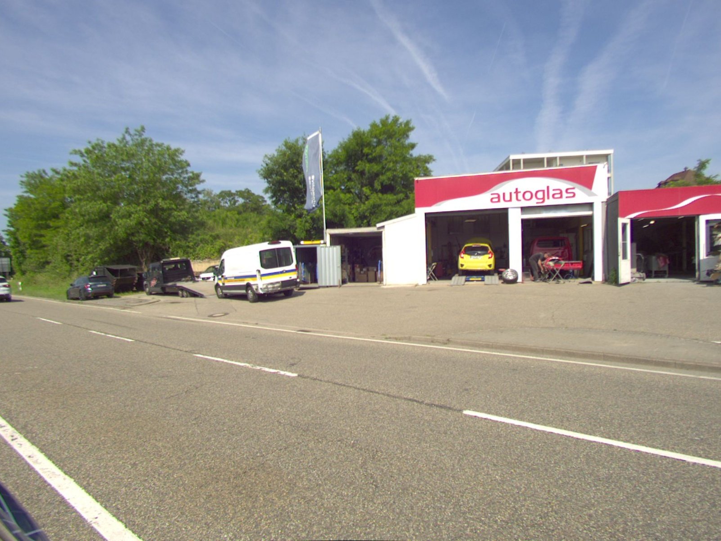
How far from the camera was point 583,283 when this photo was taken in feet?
60.1

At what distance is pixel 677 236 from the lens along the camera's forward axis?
995 inches

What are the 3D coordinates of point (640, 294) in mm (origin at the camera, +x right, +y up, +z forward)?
(9073, -763, 14733)

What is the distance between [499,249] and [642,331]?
724 inches

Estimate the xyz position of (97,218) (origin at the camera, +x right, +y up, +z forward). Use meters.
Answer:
(-19.81, 3.79, 33.50)

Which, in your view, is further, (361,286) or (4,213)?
(4,213)

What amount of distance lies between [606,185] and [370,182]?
52.1ft

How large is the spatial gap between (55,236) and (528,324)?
164ft

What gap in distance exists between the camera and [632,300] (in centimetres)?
1384

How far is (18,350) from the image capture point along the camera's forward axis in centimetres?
957

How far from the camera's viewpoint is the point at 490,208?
2004 cm

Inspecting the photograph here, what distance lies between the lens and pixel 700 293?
14.5m

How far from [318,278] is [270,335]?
34.0 ft

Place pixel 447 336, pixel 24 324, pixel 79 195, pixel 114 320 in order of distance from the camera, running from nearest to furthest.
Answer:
pixel 447 336 → pixel 24 324 → pixel 114 320 → pixel 79 195

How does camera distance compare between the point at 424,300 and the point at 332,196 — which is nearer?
the point at 424,300

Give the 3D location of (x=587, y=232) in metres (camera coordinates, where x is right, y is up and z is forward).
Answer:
(11.40, 1.84, 22.77)

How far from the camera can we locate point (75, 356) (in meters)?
8.57

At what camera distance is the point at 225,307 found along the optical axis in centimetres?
1933

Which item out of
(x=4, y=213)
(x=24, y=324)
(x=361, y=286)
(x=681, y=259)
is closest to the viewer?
(x=24, y=324)

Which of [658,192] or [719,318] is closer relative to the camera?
[719,318]

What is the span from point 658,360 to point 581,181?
13.6m

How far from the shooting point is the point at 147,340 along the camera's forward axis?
37.1 feet

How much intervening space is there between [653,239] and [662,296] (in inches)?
626
